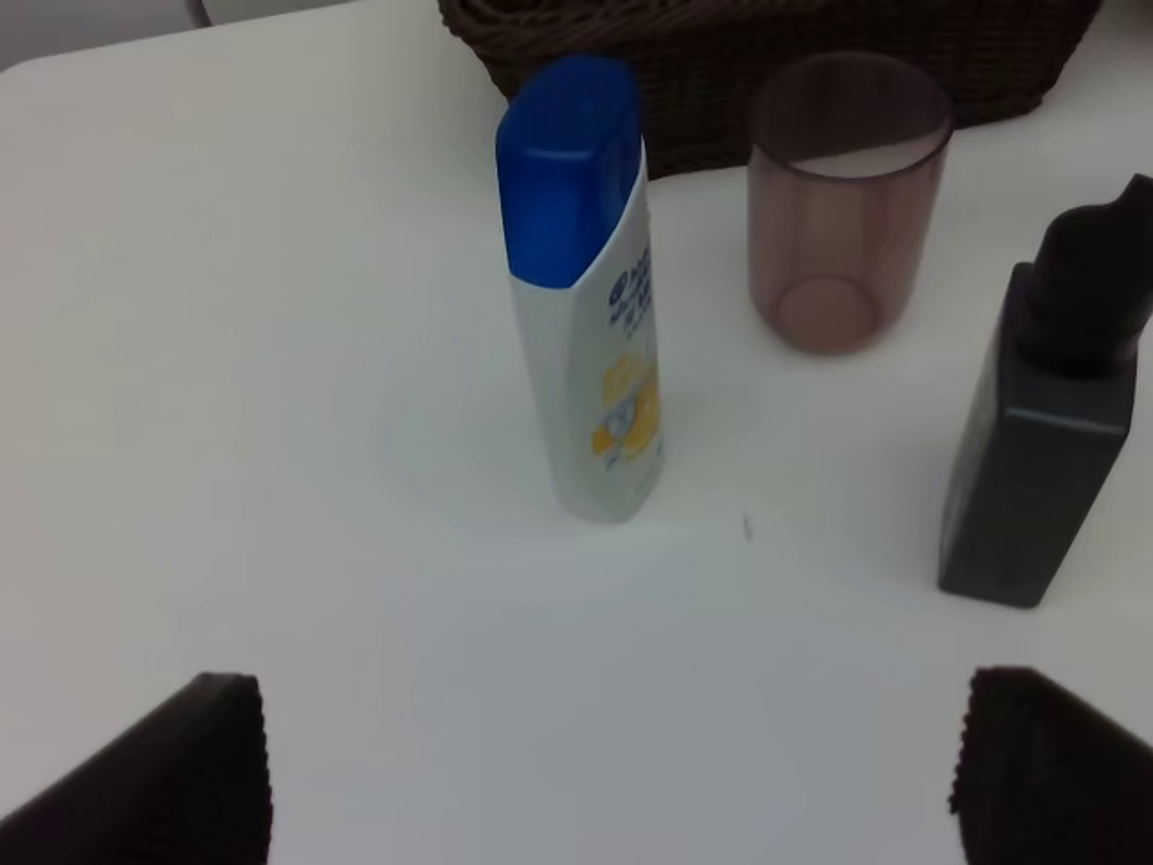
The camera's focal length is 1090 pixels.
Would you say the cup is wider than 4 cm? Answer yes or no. yes
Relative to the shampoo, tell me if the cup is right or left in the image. right
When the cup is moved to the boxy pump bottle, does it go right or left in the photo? right
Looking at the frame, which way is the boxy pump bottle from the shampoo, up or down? down
